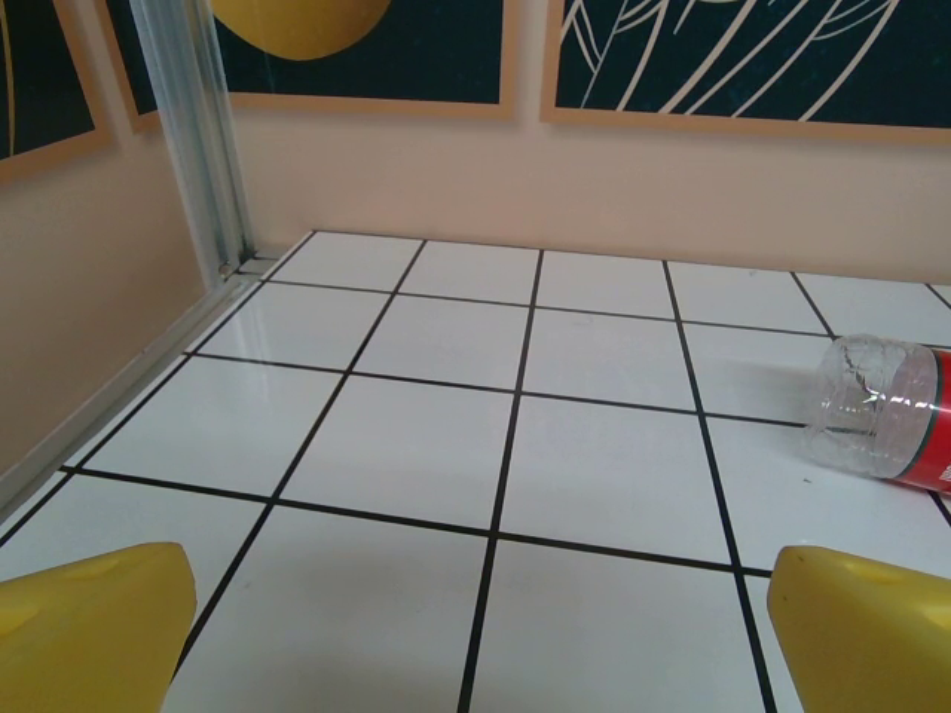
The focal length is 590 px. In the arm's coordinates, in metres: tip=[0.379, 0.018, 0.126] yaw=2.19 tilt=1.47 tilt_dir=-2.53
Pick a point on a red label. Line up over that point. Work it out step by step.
Red label: pixel (929, 471)
Spot straight below the gripper: below the image
Offset right in the image ≈ 0.199 m
Offset up in the image ≈ 0.127 m
Image right, in the arm's axes = (cos(yaw), sin(yaw)) = (cos(2.19), sin(2.19)) = (-0.580, 0.814)
Image up, in the arm's axes = (-sin(yaw), cos(yaw)) = (-0.814, -0.580)
Move = offset right × image right + offset up × image up = 0.199 × (-0.580, 0.814) + 0.127 × (-0.814, -0.580) = (-0.219, 0.088) m
Goal = tip + move = (0.379, 0.018) + (-0.219, 0.088) = (0.160, 0.106) m
Length of the move = √((-0.219)² + 0.088²) = 0.236 m
Lined up already (within 0.02 m)? 0.236 ≥ 0.02, so no
